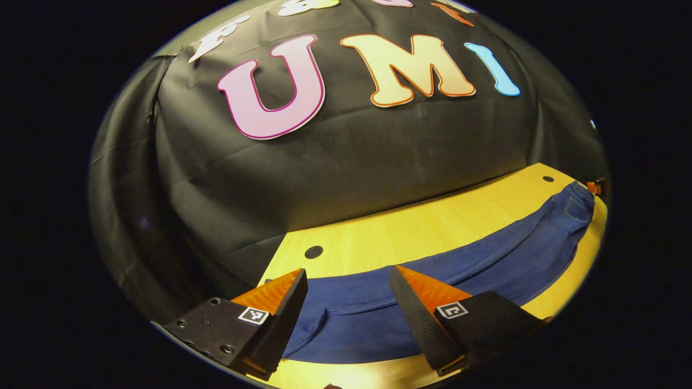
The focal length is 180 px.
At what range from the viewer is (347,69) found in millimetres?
309

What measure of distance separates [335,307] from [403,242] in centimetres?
21.1

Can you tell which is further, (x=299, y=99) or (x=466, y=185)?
(x=466, y=185)

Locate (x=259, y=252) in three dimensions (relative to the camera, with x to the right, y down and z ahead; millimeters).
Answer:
(-324, 244, 574)

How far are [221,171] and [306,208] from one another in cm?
29.3

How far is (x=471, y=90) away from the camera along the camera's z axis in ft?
1.019

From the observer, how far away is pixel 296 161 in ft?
1.371

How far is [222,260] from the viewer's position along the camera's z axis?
569mm

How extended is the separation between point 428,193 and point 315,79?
44.2 centimetres

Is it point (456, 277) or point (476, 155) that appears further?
point (476, 155)

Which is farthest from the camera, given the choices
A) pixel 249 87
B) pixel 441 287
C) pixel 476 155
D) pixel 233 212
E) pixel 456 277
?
pixel 233 212

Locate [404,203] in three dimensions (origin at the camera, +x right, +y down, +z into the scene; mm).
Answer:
(166, 29, 477)

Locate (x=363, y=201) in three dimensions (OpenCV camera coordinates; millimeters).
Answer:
(47, 23, 477)

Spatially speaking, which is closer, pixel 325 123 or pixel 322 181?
pixel 325 123

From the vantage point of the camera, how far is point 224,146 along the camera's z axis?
390mm

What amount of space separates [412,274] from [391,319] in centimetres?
14.1

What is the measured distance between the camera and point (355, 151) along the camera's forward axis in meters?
0.403

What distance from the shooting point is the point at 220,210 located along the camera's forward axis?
489mm

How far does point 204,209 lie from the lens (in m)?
0.473

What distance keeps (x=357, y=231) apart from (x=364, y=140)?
0.263 metres

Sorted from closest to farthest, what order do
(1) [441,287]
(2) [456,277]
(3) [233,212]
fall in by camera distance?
(1) [441,287] → (2) [456,277] → (3) [233,212]

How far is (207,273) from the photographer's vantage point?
0.455 meters

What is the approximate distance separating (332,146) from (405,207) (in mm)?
278
